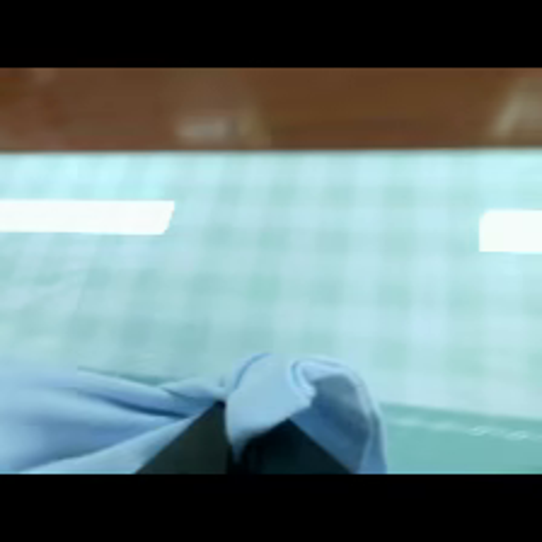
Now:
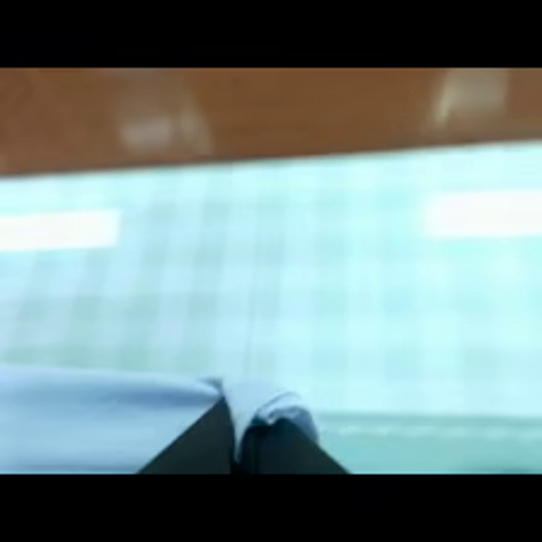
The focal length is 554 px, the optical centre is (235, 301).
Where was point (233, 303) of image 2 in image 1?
[287, 292]
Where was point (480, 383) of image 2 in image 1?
out of view
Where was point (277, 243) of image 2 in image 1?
[333, 234]
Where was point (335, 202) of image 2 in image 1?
[394, 195]
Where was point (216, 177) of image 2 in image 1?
[273, 168]
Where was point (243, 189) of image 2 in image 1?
[300, 180]
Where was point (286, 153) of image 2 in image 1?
[345, 146]
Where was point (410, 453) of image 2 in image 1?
[467, 450]
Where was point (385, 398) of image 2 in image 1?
[442, 393]
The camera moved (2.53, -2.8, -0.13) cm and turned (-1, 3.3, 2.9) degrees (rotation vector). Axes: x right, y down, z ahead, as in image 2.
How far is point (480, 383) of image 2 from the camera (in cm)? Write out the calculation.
Match in image 1: out of view, so can't triangulate
Depth ≈ 57.7 cm
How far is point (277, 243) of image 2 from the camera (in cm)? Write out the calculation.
Match in image 1: (333, 234)
Lens distortion: small
Corrected for the turn = (333, 234) rotated by (1, -3.3, -2.9) degrees = (297, 221)
Parallax in y = 221 − 243 = -22 px
Pixels from centre = 221 − 301 = -80 px
Depth = (focal length × move down − pixels from centre × move ahead) ÷ parallax = (554 × (-2.8) − (-80) × (-0.13)) ÷ (-22) = (-1551.2 − 10.4) ÷ (-22) = -1561.6 ÷ (-22) = 71.0 cm
